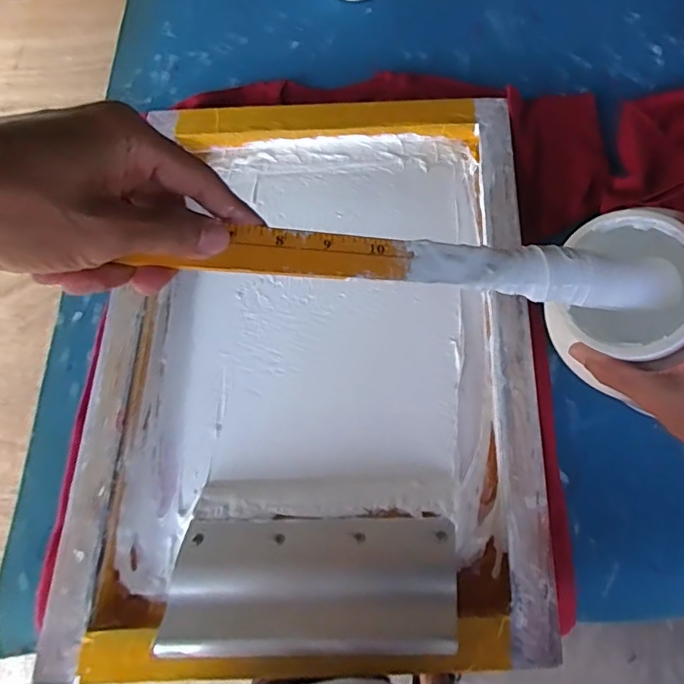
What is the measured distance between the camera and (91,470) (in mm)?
623

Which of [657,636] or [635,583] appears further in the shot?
[657,636]

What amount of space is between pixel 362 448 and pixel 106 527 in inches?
9.90

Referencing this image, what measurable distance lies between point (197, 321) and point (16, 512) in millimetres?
255

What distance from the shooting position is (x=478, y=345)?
609mm

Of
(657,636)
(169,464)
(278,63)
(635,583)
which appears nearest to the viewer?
(635,583)

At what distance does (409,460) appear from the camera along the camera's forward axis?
1.941ft

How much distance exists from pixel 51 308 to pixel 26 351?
54 millimetres

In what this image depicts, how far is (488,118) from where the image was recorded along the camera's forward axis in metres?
0.642

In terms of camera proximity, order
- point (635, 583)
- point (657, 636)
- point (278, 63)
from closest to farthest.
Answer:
point (635, 583) < point (278, 63) < point (657, 636)

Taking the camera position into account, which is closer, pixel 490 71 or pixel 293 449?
pixel 293 449

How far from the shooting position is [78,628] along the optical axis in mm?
588

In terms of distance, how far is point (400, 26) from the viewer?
0.749 metres

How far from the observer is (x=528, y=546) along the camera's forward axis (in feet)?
1.728

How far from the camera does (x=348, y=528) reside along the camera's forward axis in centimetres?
56.6

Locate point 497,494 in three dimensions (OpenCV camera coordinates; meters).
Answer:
(0.162, 0.150, 0.569)

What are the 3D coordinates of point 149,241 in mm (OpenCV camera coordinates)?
(-83, -48, 265)

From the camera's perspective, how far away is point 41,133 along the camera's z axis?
0.232m

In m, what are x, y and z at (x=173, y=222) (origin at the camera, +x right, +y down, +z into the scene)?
(-0.077, -0.059, 0.277)

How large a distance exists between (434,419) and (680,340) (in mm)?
303

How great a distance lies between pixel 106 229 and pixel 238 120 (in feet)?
1.728

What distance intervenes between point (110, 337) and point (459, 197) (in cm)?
42.4

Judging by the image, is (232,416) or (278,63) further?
(278,63)
